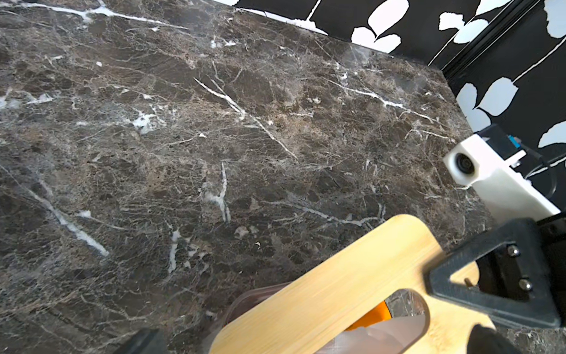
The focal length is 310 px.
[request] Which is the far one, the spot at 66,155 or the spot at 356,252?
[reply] The spot at 66,155
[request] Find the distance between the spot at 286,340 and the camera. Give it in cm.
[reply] Around 18.9 centimetres
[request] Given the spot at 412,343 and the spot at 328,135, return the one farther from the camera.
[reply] The spot at 328,135
